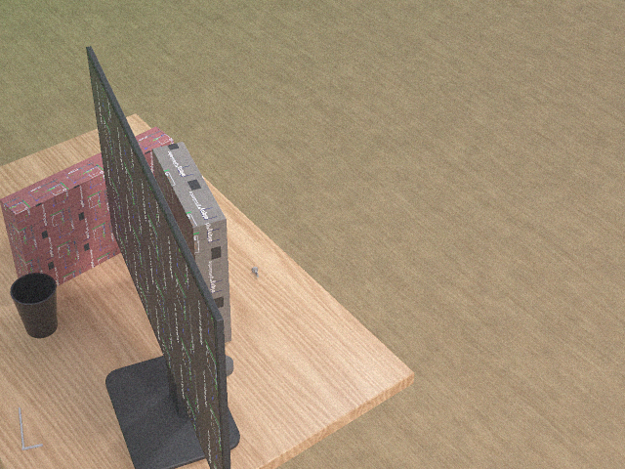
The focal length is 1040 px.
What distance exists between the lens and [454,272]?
3.106 m

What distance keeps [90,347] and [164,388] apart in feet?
0.546

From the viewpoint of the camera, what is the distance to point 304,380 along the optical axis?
1.717 metres

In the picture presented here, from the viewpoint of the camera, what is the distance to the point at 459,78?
3878mm

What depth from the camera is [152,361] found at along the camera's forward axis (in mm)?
1727

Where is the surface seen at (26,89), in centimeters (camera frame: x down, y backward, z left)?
(-52.6, -376.2, 103.6)

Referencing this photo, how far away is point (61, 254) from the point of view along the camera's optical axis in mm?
1828

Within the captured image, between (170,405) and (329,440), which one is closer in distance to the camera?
(170,405)

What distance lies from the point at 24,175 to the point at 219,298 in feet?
2.057

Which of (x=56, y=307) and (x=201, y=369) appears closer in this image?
(x=201, y=369)

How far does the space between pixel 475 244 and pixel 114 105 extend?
195.3cm

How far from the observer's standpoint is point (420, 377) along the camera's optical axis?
110.22 inches

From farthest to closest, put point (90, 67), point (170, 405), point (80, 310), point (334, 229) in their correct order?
point (334, 229) > point (80, 310) > point (170, 405) > point (90, 67)

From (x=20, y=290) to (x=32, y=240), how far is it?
0.285ft

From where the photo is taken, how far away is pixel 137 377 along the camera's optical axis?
1700mm

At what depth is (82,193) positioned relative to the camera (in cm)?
178.7

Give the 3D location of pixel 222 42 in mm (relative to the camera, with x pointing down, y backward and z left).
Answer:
(-745, -4027, 351)
